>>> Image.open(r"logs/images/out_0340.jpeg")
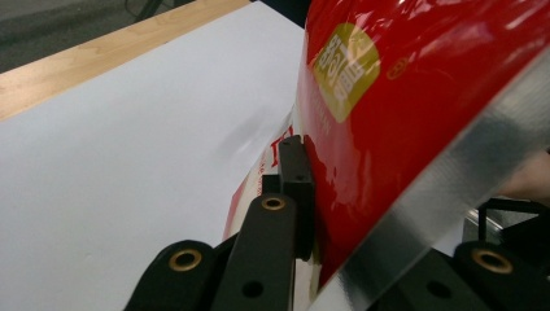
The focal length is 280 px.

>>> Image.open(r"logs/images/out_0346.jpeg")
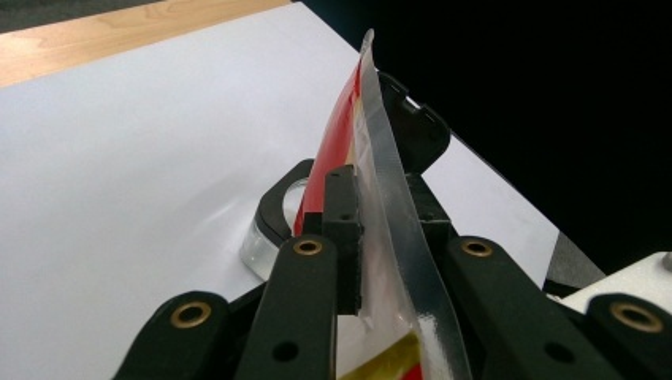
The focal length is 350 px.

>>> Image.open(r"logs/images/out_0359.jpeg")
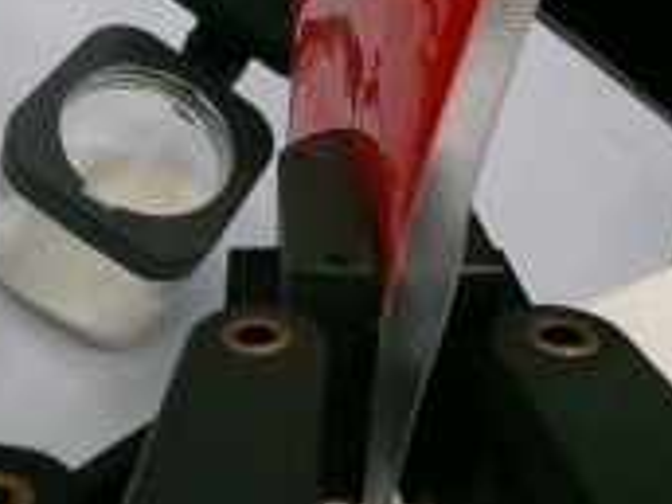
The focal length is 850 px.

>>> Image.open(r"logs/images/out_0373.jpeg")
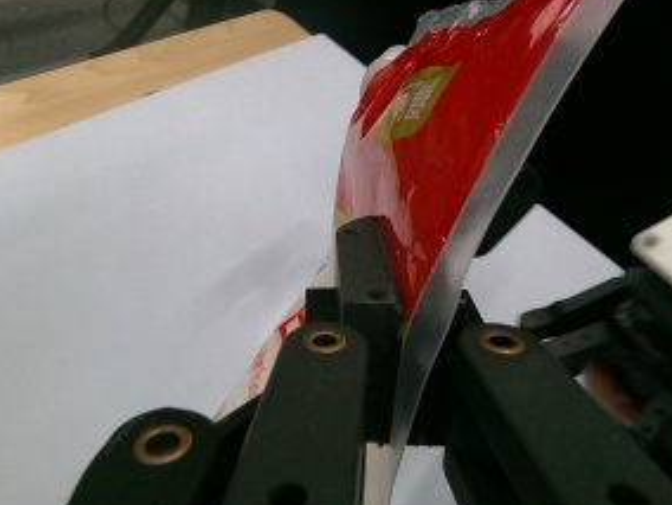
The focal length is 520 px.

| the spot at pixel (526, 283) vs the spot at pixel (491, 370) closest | the spot at pixel (491, 370) |
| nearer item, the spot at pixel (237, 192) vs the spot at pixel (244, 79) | the spot at pixel (237, 192) |
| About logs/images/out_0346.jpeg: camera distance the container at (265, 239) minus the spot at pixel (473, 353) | 0.167 meters |
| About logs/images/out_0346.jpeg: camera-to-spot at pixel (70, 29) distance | 0.358 meters |
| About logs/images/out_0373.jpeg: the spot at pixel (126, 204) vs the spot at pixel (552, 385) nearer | the spot at pixel (552, 385) |
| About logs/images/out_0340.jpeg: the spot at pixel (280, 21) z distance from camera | 0.545 meters |
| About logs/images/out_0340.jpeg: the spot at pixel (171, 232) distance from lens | 0.270 meters |
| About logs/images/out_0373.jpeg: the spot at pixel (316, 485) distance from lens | 0.051 meters |
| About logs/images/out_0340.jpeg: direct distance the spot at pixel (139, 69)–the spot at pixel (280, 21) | 0.296 meters |
